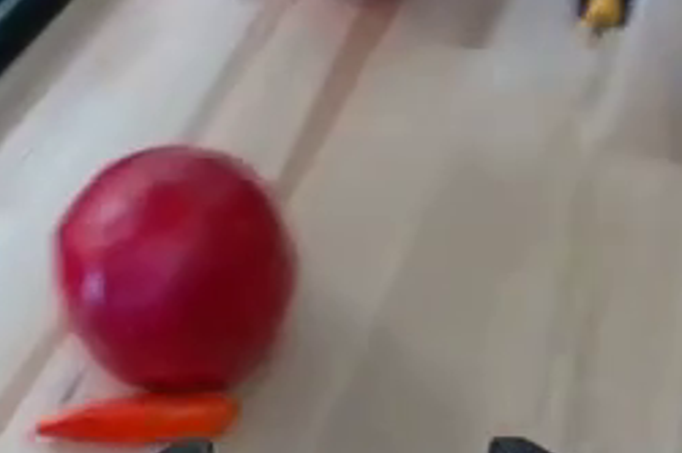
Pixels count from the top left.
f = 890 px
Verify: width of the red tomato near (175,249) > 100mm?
Nope
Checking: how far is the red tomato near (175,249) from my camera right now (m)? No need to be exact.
~0.22m
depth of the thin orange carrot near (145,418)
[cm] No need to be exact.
~24cm
